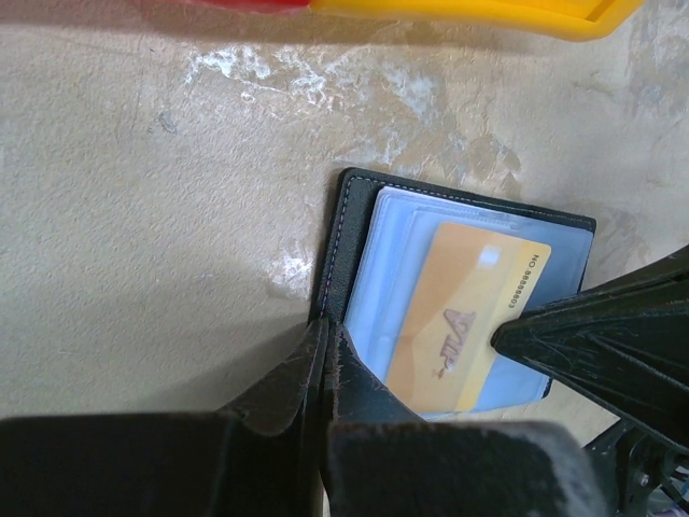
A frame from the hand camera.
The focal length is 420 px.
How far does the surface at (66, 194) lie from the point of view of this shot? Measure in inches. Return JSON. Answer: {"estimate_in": 4.2}
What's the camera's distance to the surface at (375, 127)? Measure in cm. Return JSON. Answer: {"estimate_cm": 14.7}
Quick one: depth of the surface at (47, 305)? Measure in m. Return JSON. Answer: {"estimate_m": 0.109}
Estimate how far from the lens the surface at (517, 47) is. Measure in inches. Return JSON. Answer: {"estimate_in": 6.7}
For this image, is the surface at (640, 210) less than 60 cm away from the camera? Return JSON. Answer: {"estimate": true}
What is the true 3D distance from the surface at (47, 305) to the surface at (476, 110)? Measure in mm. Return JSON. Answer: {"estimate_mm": 160}
